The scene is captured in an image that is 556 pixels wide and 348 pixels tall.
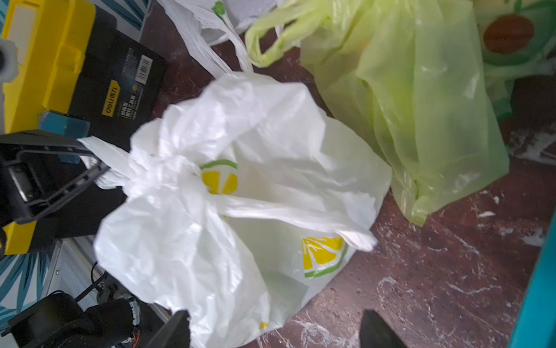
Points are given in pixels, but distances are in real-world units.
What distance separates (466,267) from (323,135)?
0.598ft

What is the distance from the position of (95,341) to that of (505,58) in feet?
1.758

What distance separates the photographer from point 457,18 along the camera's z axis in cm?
14.5

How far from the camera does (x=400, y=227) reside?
267 mm

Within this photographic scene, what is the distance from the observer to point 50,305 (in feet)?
1.142

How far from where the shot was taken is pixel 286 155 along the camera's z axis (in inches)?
6.93

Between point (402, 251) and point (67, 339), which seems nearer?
point (402, 251)

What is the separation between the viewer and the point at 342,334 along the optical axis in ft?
0.934

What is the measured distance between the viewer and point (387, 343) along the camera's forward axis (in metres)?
0.076

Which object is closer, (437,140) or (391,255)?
(437,140)

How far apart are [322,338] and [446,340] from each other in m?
0.120

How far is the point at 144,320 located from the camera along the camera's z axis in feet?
1.406

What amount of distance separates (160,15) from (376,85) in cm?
48.0

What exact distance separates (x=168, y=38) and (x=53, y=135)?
327 mm

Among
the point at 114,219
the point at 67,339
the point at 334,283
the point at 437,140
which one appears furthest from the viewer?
the point at 67,339

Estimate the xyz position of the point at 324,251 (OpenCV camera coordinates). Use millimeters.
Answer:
(38, 59, 217)

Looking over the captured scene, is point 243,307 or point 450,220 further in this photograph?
point 450,220

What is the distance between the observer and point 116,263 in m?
0.150

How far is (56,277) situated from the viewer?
0.593m

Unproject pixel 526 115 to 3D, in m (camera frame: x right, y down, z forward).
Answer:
(0.212, -0.046, 0.228)

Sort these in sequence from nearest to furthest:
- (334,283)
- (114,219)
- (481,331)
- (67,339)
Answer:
(114,219), (481,331), (334,283), (67,339)

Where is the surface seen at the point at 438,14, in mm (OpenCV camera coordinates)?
(87, -81, 144)

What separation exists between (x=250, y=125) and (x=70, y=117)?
1.162 feet
